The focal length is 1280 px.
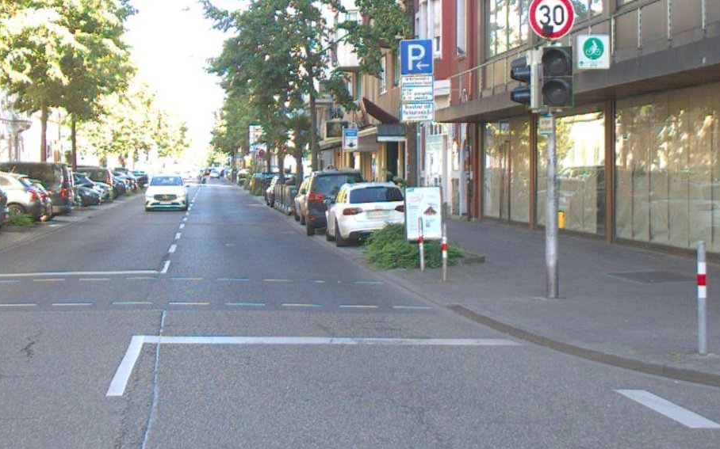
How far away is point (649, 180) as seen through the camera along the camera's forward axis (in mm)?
23522

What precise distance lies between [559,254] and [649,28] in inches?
170

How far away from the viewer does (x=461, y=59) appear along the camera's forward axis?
1570 inches

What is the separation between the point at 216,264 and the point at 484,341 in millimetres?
11214

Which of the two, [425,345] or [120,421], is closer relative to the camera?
[120,421]

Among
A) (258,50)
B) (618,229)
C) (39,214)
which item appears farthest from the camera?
(258,50)

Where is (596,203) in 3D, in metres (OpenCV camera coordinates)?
(4.91, -0.43, 26.85)

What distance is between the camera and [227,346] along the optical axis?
39.5 feet

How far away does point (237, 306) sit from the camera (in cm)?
1606

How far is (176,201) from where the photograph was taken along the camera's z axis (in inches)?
2167

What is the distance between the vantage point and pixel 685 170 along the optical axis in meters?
21.9

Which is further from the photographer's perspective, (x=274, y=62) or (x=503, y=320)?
(x=274, y=62)

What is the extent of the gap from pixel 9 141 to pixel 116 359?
66.6m

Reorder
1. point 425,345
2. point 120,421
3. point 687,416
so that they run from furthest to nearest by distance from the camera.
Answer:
point 425,345
point 687,416
point 120,421

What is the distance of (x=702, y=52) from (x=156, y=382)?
1038cm

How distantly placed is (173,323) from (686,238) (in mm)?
11061

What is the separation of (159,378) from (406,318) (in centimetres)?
544

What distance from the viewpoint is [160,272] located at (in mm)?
21218

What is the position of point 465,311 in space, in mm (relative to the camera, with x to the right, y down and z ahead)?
(1284, 1005, 15684)

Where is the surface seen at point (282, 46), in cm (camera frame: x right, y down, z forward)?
(-282, -620, 4634)

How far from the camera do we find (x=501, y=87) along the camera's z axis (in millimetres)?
34801

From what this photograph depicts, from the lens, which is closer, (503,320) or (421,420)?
(421,420)

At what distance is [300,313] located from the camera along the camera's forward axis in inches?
597
